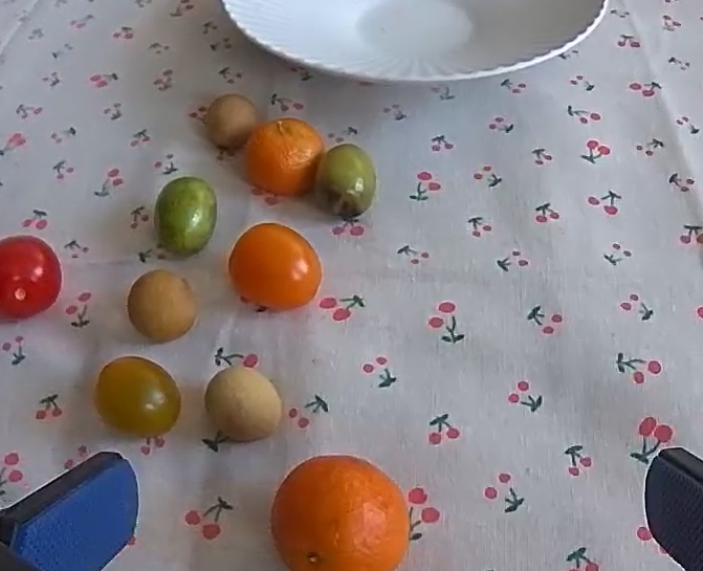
1. Is the distance from the camera to the surface at (136, 210) greater than the distance to the surface at (701, 22)? Write 1 for yes and 0 for no.
0
2. How far away from the viewer does the surface at (286, 569) sit (mm)? No need to be exact.
~247 mm
3. How much is the distance from the surface at (539, 258) to the surface at (286, 569) (mm)? No need to be exact.
~165 mm
4. In this picture, how far from the camera is the surface at (611, 263) (mm)? No need to be exact.
~322 mm
5. Do you think the surface at (38, 55) or the surface at (260, 262) is closer to the camera?
the surface at (260, 262)
6. Distance between the surface at (260, 262) and the surface at (136, 210) please
In mm, please. No need to be exact.
~88 mm
7. So how far is the surface at (38, 55) from the surface at (701, 22) (mm)? No need to be exact.
~424 mm
8. How far is the surface at (539, 258) from me, looking through this camera (mm)? No need to be exact.
~324 mm
